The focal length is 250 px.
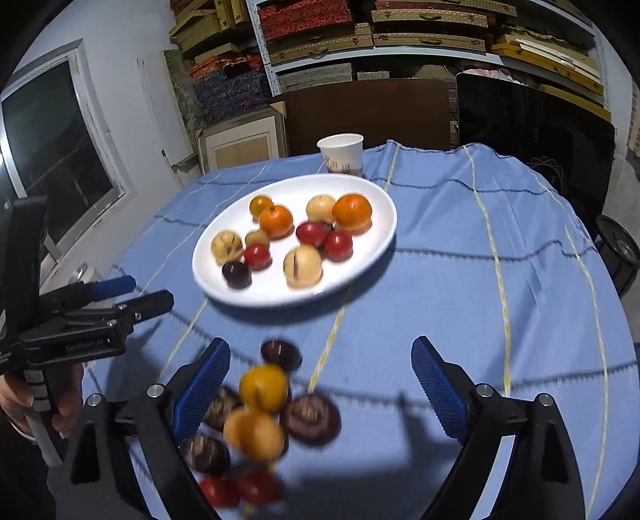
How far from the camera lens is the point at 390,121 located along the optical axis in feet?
3.240

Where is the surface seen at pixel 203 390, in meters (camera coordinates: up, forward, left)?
(-0.046, 0.081, 0.047)

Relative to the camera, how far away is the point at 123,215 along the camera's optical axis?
3.351 feet

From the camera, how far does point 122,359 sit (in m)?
0.228

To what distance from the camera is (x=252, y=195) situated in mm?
378

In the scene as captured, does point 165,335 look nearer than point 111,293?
No

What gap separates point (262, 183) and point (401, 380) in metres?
0.463

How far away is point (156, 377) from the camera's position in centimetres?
20.7

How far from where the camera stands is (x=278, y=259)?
289 mm

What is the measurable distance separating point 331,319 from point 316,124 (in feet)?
3.902

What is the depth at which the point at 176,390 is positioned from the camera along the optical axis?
0.070m

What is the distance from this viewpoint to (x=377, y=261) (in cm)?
26.5

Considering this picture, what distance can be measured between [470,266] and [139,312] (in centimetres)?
30.4

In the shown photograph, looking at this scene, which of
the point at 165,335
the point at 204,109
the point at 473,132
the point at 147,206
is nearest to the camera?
the point at 165,335

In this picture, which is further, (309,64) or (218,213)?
(309,64)

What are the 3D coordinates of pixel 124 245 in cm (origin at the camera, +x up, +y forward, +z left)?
(15.5, 106.0, 111.8)

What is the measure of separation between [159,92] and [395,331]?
5.674 ft

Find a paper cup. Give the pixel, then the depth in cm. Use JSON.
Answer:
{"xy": [342, 154], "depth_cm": 34.0}

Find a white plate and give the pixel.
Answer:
[372,240]
